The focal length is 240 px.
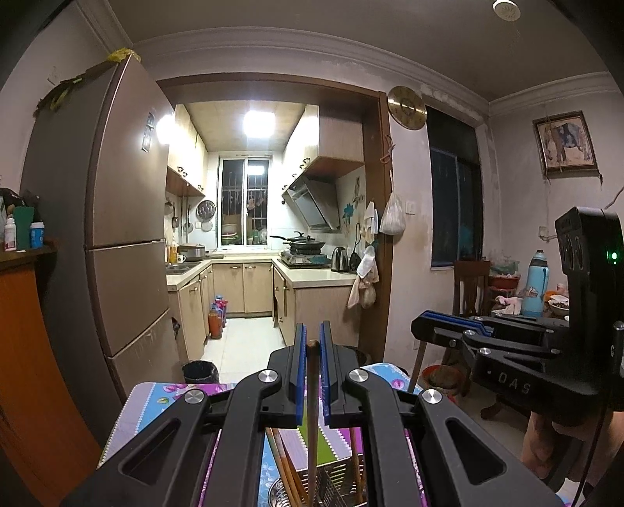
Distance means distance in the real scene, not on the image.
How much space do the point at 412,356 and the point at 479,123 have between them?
7.492 ft

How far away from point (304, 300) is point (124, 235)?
1212 mm

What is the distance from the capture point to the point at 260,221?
350.8 centimetres

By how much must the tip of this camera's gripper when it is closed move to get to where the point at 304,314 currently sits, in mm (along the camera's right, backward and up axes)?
(-48, -1530, -304)

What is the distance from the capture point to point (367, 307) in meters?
1.565

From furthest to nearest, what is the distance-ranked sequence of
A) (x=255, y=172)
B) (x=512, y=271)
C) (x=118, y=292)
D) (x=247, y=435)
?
1. (x=255, y=172)
2. (x=512, y=271)
3. (x=118, y=292)
4. (x=247, y=435)

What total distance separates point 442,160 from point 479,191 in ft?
1.970

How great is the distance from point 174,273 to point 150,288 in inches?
43.94

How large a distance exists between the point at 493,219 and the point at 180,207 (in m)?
3.745

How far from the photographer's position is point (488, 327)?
135mm

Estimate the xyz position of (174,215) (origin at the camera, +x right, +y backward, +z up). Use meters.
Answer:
(-1.745, -2.679, 0.636)

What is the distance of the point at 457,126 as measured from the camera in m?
1.653

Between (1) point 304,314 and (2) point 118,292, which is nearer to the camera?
(2) point 118,292

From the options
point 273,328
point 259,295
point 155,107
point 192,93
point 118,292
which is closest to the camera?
point 118,292

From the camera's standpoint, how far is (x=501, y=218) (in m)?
1.761

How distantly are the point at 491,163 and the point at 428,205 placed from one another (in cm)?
110.7

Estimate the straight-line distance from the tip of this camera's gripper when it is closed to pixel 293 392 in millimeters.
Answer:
57

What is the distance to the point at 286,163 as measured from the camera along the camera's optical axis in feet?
9.570

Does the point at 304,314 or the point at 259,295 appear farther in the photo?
the point at 259,295

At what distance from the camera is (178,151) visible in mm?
1694

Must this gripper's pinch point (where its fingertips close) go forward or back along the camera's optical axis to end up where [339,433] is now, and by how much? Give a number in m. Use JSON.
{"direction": "forward", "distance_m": 0.278}

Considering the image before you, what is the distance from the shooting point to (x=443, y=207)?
5.353ft

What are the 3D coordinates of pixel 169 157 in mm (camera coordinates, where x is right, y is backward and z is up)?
(-1091, -1485, 835)

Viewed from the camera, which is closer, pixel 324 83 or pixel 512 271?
pixel 324 83

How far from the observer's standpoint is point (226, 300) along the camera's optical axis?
9.654 feet

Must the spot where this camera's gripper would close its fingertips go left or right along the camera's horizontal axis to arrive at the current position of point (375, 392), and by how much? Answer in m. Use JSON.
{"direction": "right", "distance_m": 0.021}

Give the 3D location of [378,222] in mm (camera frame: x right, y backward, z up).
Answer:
(428, -1480, 275)
